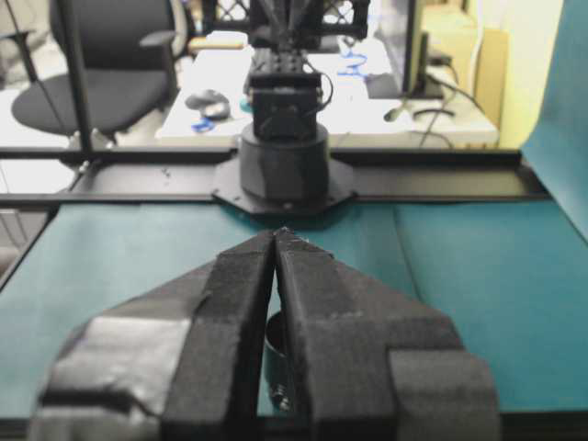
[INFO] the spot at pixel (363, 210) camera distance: 0.76 m.
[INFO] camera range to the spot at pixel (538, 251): 0.68 m.
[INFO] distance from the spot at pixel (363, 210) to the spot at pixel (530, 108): 1.24 m.
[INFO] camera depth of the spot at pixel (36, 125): 1.82 m.
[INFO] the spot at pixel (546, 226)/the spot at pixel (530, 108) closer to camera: The spot at pixel (546, 226).
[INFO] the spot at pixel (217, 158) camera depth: 0.90 m.
